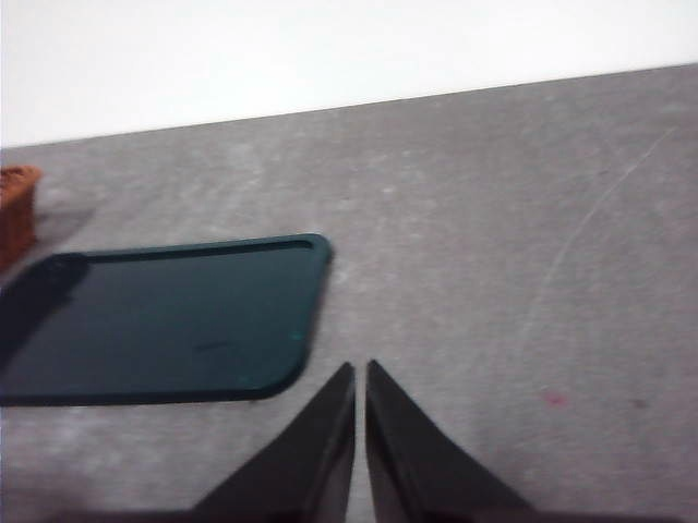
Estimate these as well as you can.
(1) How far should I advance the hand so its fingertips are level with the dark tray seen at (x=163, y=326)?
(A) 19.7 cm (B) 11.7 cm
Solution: A
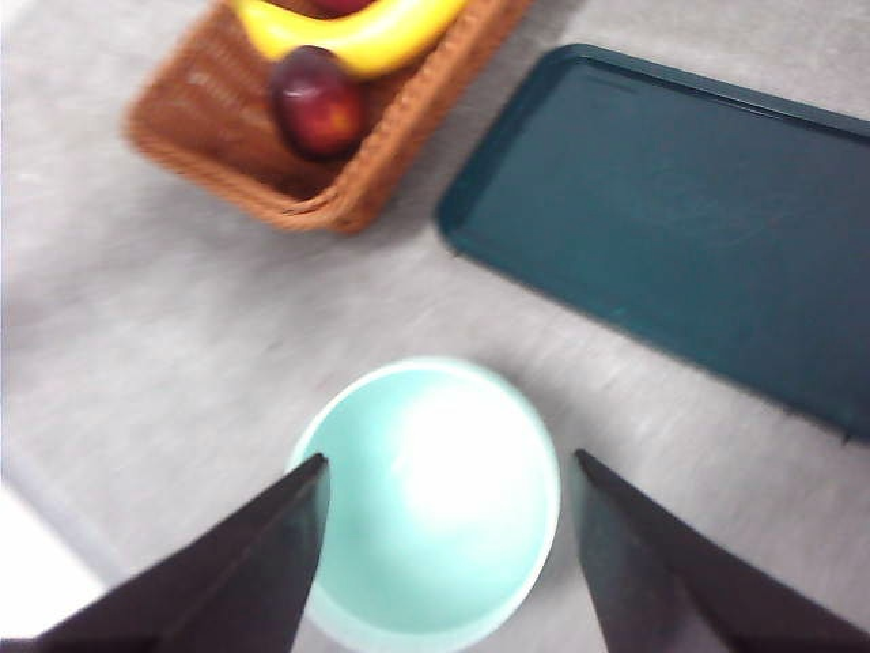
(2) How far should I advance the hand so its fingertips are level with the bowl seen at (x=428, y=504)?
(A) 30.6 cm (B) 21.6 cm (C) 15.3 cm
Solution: C
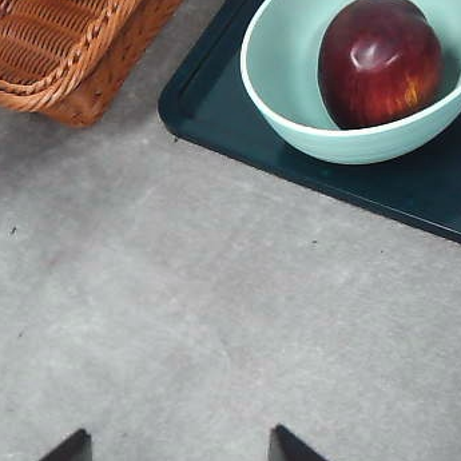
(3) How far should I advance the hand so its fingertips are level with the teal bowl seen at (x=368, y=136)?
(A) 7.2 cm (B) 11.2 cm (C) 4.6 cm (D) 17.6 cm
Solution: D
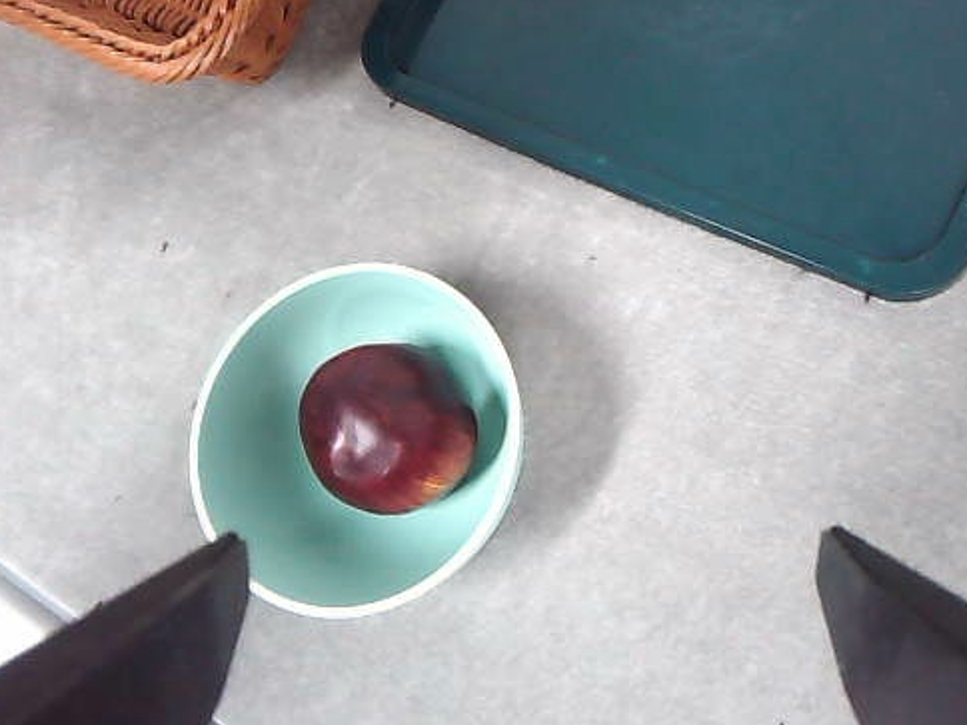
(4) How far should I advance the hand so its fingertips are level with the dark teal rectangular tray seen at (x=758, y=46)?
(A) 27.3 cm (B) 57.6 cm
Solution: A
